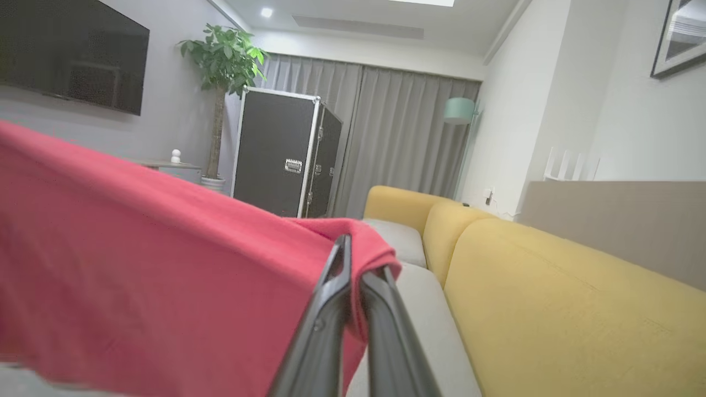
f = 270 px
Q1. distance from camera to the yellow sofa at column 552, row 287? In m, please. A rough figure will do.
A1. Close to 0.51 meters.

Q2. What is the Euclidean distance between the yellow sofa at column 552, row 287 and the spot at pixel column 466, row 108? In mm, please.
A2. approx 2565 millimeters

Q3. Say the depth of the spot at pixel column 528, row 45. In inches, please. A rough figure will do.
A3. 71 inches, roughly.

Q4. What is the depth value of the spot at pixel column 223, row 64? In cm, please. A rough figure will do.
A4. It's about 266 centimeters away.

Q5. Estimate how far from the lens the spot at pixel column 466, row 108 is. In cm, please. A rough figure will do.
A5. It's about 265 centimeters away.

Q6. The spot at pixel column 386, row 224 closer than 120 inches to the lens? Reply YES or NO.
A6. YES

